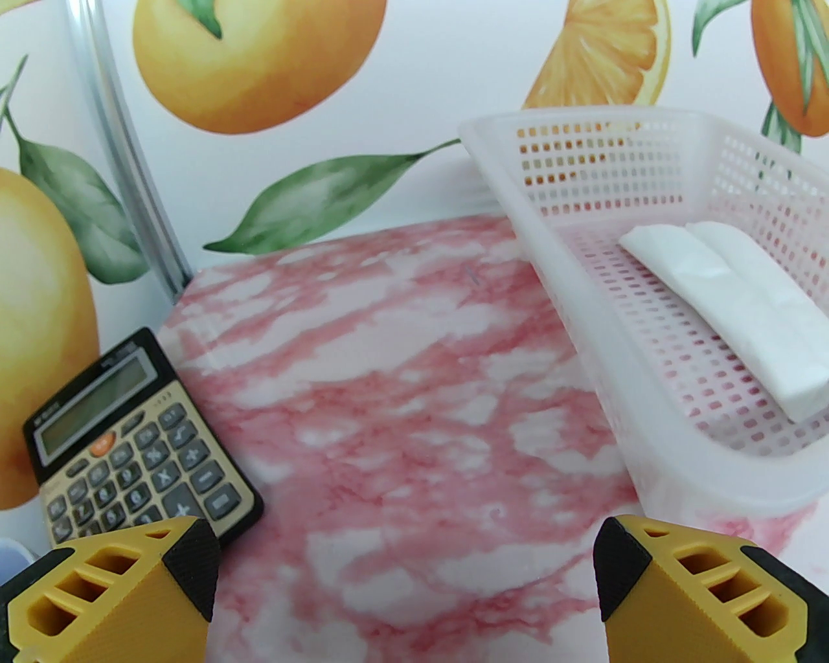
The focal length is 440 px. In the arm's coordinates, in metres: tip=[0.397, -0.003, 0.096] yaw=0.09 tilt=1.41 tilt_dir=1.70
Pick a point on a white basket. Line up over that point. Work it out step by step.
White basket: at (706, 443)
Spot straight below the gripper: (432, 624)
Offset right in the picture ≈ 0.077 m
Offset up in the picture ≈ -0.001 m
Picture right, in the arm's axes = (cos(yaw), sin(yaw)) = (cos(0.09), sin(0.09)) = (0.996, 0.090)
Picture up, in the arm's axes = (-sin(yaw), cos(yaw)) = (-0.090, 0.996)
Move = offset right × picture right + offset up × picture up = 0.077 × (0.996, 0.090) + (-0.001) × (-0.090, 0.996) = (0.077, 0.006) m
New position = tip + move = (0.397, -0.003) + (0.077, 0.006) = (0.474, 0.003) m
Length of the move = √(0.077² + 0.006²) = 0.077 m
Already lined up (within 0.02 m)? 0.077 ≥ 0.02, so no
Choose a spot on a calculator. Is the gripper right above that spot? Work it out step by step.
Calculator: at (122, 447)
Spot straight below the gripper: (432, 624)
Offset right in the picture ≈ -0.181 m
Offset up in the picture ≈ 0.096 m
Picture right, in the arm's axes = (cos(yaw), sin(yaw)) = (cos(0.09), sin(0.09)) = (0.996, 0.090)
Picture up, in the arm's axes = (-sin(yaw), cos(yaw)) = (-0.090, 0.996)
Move = offset right × picture right + offset up × picture up = -0.181 × (0.996, 0.090) + 0.096 × (-0.090, 0.996) = (-0.189, 0.079) m
New position = tip + move = (0.397, -0.003) + (-0.189, 0.079) = (0.208, 0.076) m
Length of the move = √((-0.189)² + 0.079²) = 0.205 m
Lined up (within 0.02 m)? 0.205 ≥ 0.02, so no
